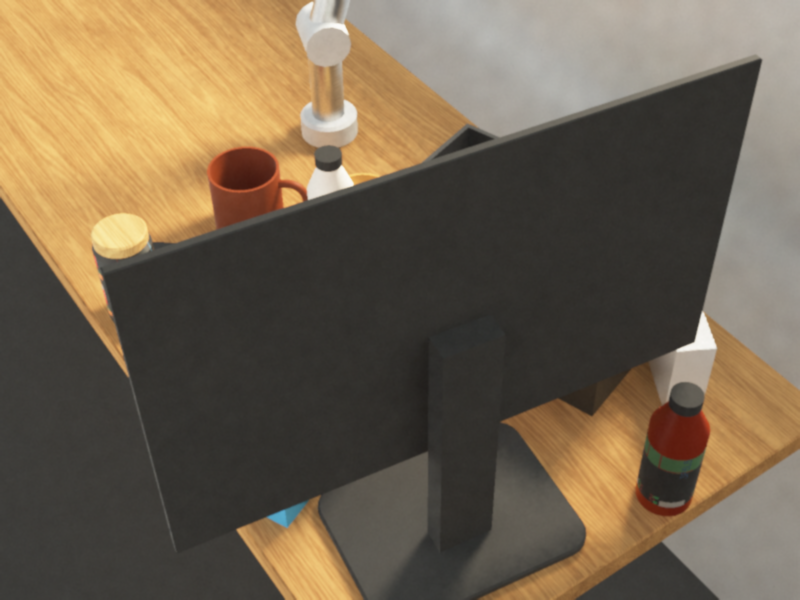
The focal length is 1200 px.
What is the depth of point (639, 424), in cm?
123.1
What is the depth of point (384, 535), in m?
1.130
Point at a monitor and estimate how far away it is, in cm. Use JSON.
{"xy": [417, 328], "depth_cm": 92.8}
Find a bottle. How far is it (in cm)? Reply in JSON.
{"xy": [673, 452], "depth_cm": 108.3}
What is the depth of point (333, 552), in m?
1.129
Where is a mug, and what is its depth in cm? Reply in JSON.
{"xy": [246, 176], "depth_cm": 145.1}
